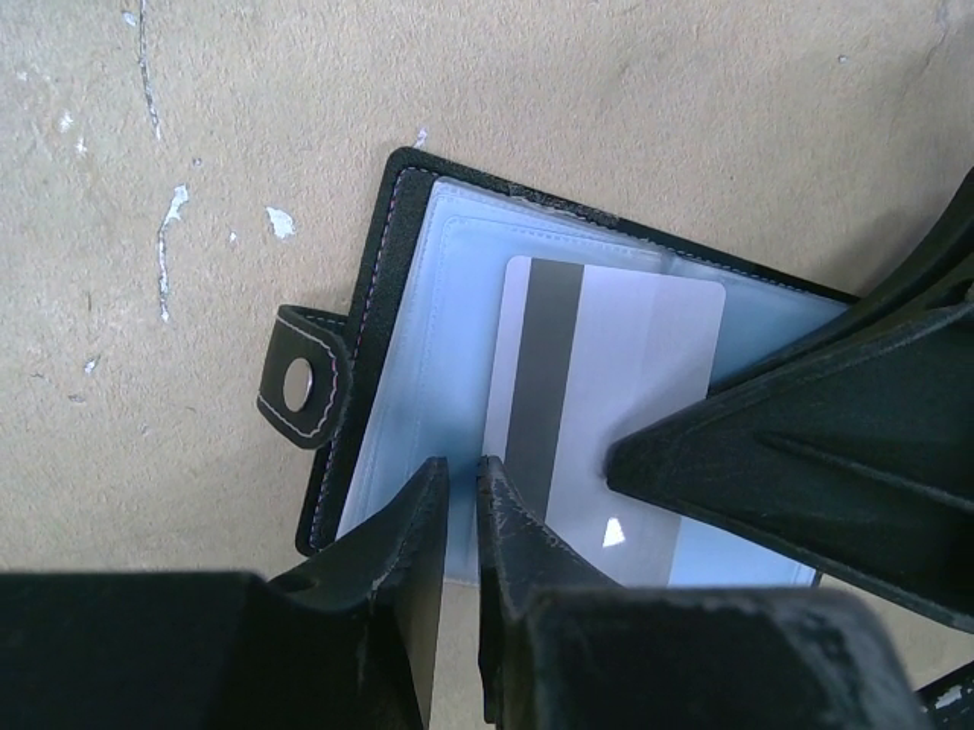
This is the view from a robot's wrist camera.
Compared with the fingertips, the striped credit card at (603, 353) sits off to the side by 0.04 meters right.
In the pointing direction, the distance still to close between the jaws and the striped credit card at (603, 353) is 0.02 meters.
